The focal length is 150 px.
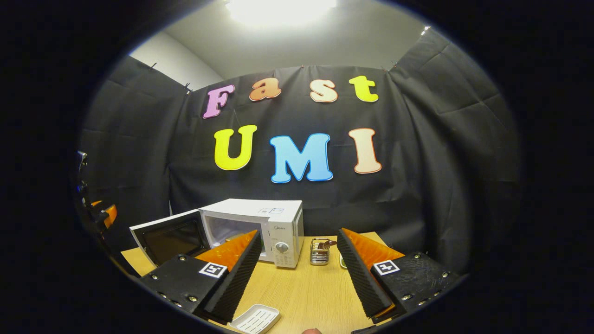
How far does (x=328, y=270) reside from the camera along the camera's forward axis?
0.417 m

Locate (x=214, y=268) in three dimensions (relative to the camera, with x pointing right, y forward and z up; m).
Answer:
(-0.053, 0.062, -0.070)

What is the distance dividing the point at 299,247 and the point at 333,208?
0.329 metres

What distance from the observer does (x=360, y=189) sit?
0.767 meters

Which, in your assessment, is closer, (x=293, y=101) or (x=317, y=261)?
(x=317, y=261)

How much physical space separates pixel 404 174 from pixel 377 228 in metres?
0.388

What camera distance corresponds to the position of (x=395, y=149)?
29.11 inches

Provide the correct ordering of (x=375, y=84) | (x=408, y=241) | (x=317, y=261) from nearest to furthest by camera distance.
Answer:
(x=317, y=261), (x=408, y=241), (x=375, y=84)

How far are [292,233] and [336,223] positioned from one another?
0.425 m

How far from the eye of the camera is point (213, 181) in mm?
873

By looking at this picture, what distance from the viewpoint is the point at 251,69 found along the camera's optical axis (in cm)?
184.6

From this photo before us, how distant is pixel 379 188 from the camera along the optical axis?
745mm

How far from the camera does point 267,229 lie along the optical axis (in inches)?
18.53

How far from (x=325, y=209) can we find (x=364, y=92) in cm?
90.9

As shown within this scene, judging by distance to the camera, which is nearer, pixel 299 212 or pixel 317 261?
pixel 317 261

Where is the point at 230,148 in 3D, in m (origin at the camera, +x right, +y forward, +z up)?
(-0.437, 0.882, 0.162)

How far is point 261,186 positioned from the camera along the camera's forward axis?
0.845m

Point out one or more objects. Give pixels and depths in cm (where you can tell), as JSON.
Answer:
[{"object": "metal holder", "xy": [319, 251], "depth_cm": 47.4}, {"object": "white ridged tray", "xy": [256, 319]}, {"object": "microwave", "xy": [267, 218], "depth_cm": 47.1}]
